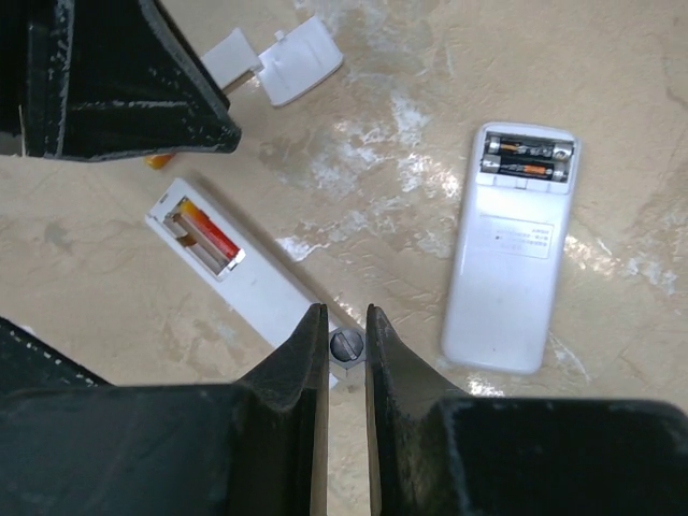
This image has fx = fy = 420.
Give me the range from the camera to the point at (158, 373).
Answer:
27.5cm
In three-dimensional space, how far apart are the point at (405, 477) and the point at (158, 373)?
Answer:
26.1cm
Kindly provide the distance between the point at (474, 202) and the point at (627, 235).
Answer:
8.8cm
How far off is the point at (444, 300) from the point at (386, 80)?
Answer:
13.1cm
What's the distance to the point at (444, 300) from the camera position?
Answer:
24.7cm
